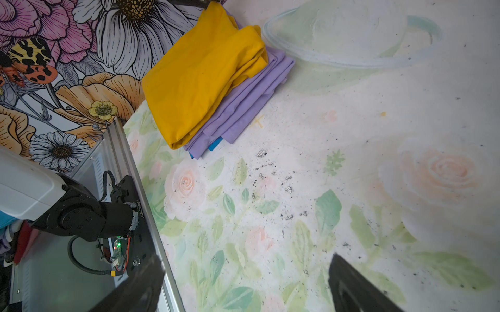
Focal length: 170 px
Measured at the fingertips, my distance to the yellow cloth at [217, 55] is 10.6 inches.
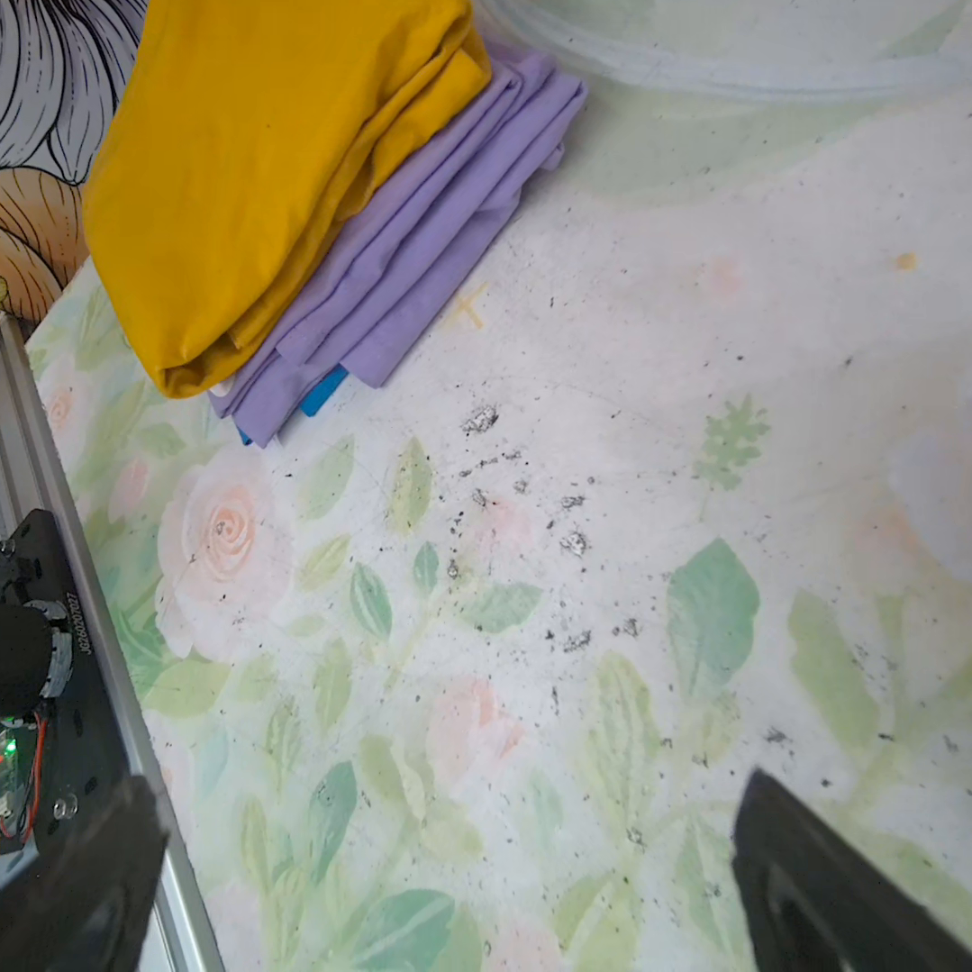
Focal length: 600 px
Measured at the fingertips, my distance to the yellow cloth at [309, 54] is 11.2 inches.
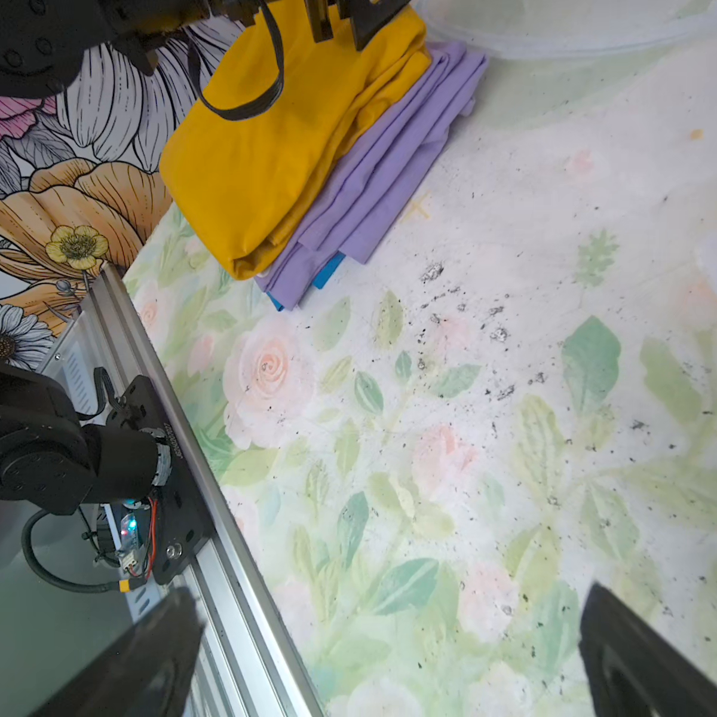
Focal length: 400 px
Measured at the fingertips, my distance to the yellow cloth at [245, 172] is 11.9 inches.
